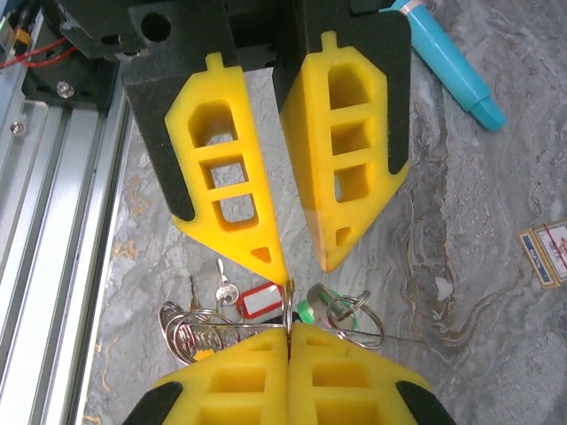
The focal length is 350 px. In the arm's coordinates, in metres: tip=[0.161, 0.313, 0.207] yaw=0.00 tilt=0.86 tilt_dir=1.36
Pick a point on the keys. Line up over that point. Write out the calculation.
Keys: at (256, 303)
Spot straight below the gripper: (231, 353)
Offset right in the image ≈ 0.018 m
Offset up in the image ≈ 0.038 m
Image right, in the arm's axes = (cos(yaw), sin(yaw)) = (cos(0.00), sin(0.00)) = (1.000, 0.000)
Image up, in the arm's axes = (-sin(yaw), cos(yaw)) = (0.000, 1.000)
Move = offset right * image right + offset up * image up = 0.018 * (1.000, 0.000) + 0.038 * (0.000, 1.000) = (0.018, 0.038) m
Goal = tip + move = (0.161, 0.313) + (0.018, 0.038) = (0.179, 0.351) m
Length of the move = sqrt(0.018^2 + 0.038^2) = 0.042 m
Already lined up (within 0.02 m)? 0.042 >= 0.02, so no
